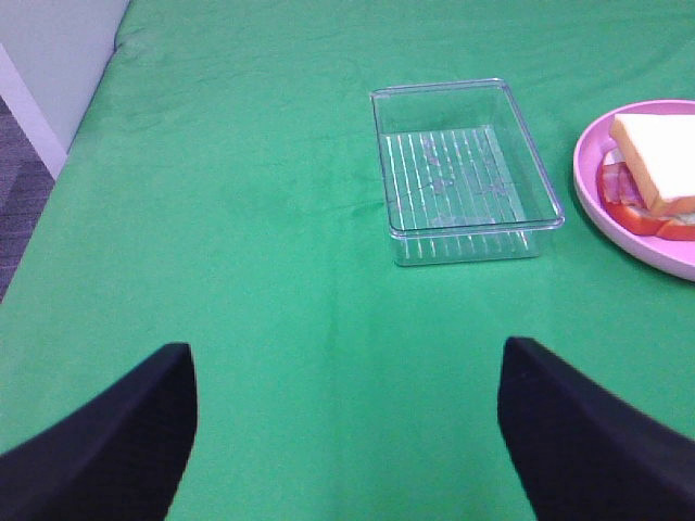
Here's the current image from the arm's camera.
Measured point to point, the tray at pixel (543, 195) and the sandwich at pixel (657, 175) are 86 mm apart.
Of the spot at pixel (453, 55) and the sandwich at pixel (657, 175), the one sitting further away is the spot at pixel (453, 55).
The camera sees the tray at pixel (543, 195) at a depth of 436 mm.
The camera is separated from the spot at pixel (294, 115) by 585 mm.
